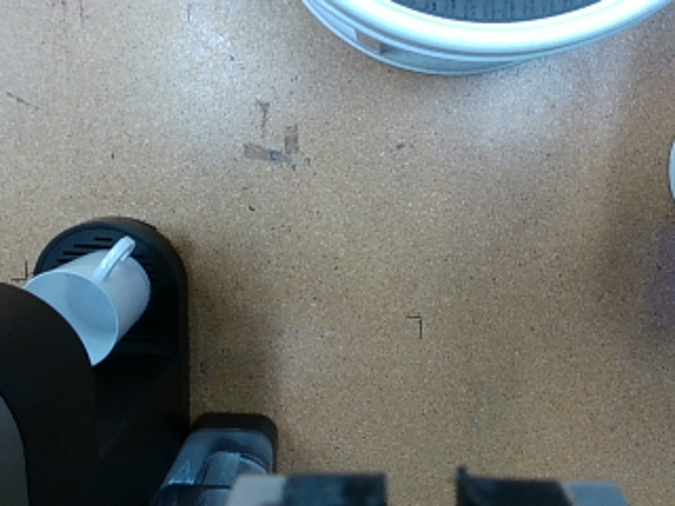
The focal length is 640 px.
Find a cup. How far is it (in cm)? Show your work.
Location: (100, 289)
Edge pixels: (76, 260), (131, 324)
Size in the image = √((131 - 76)² + (324 - 260)²) = 84 px
Actual size ≈ 6.1 cm
Distance = focal length · actual size / size in the image = 640 · 6.1 / 84 = 46.5 cm
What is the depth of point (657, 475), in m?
0.584
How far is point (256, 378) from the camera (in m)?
0.572
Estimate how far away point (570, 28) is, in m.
0.323
